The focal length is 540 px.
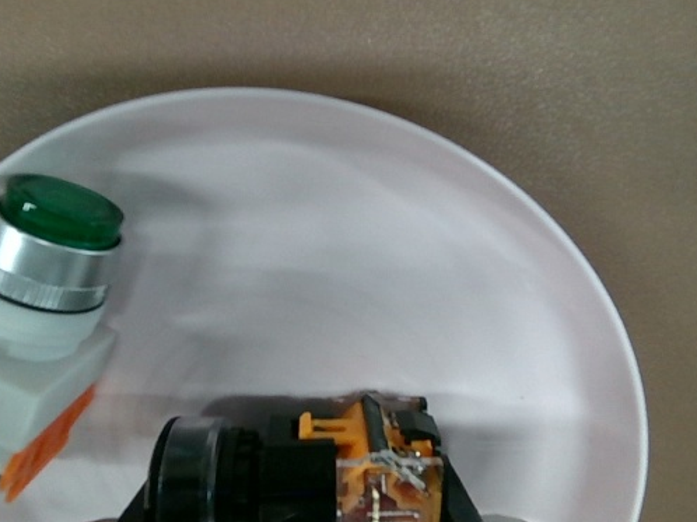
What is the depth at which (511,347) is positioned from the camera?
0.14 meters

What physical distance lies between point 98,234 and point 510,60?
99mm

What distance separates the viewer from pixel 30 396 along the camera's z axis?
4.33 inches

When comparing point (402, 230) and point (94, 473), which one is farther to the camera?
point (94, 473)

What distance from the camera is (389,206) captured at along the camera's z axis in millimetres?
128

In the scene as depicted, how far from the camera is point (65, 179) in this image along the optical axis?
0.12 metres

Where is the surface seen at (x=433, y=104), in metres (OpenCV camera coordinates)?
(0.020, -0.037, 0.128)

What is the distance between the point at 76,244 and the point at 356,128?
6.4 centimetres

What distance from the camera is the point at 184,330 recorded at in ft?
0.46

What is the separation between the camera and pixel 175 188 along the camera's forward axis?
129 mm

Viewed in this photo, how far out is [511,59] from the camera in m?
0.12

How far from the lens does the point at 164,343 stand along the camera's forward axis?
0.14 meters

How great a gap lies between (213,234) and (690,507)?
0.507 ft

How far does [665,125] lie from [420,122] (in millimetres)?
57

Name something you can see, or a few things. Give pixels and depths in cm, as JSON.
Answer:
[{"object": "orange switch", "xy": [345, 496], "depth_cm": 12.2}]

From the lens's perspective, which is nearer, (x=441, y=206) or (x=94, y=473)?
(x=441, y=206)

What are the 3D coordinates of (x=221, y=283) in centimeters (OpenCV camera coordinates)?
(-3.2, 0.6, 13.6)
